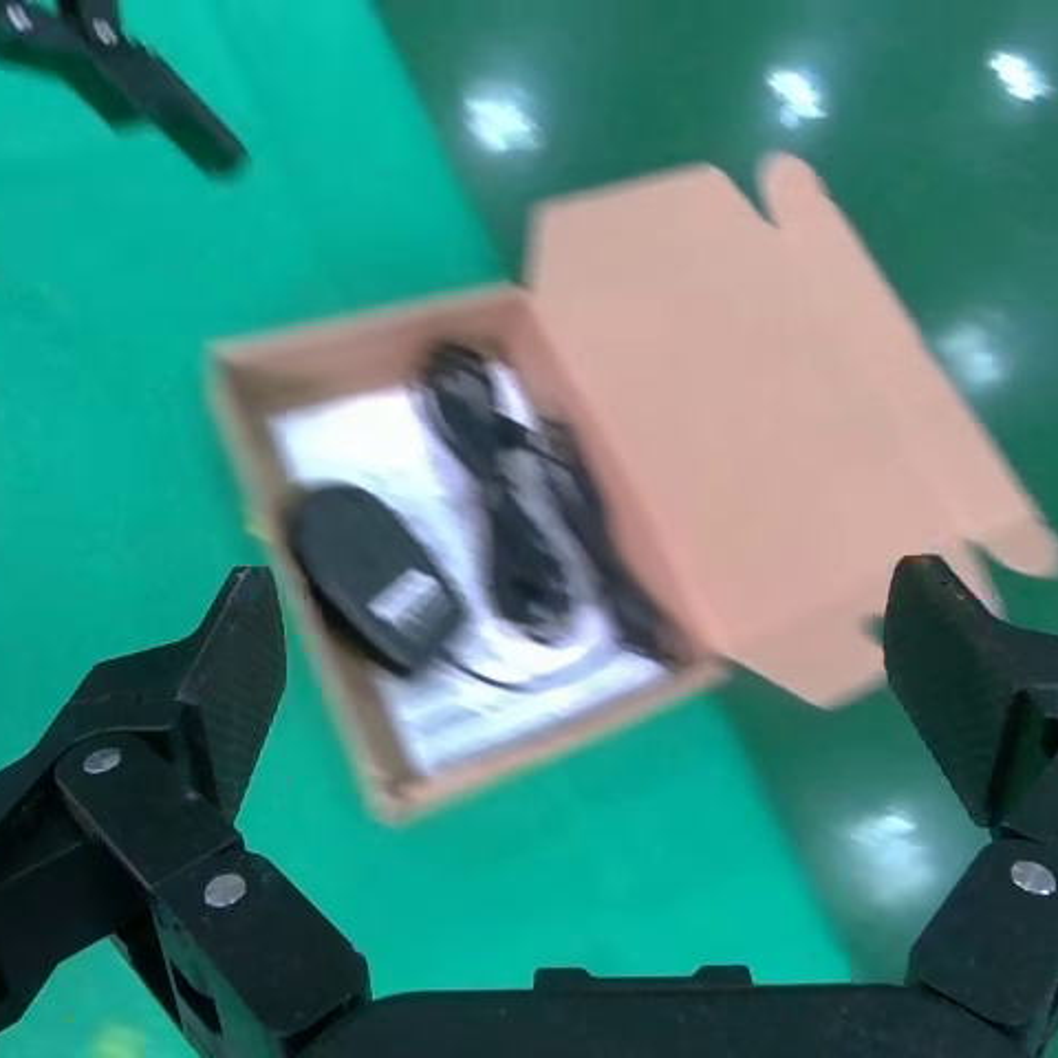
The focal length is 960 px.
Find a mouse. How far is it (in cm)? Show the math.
Pixel: (366, 578)
Edge pixels: (304, 488), (432, 662)
Size in the image = sqrt((432 - 304)^2 + (662 - 488)^2) = 216 px
Real size ≈ 10.8 cm
Depth = focal length * real size / size in the image = 960 * 10.8 / 216 = 48.0 cm
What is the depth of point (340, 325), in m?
0.526
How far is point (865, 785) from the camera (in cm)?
53.7
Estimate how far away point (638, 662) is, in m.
0.519
